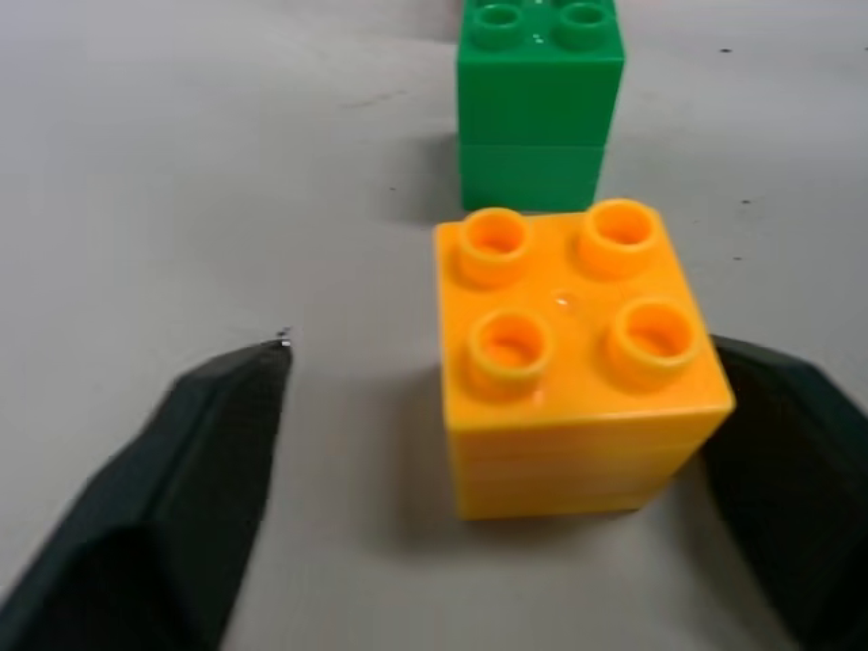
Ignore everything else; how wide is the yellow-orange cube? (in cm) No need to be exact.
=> 3
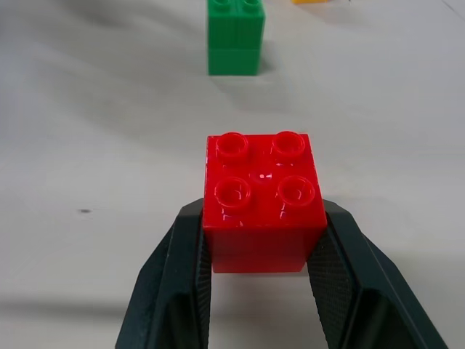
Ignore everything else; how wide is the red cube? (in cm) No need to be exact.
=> 3
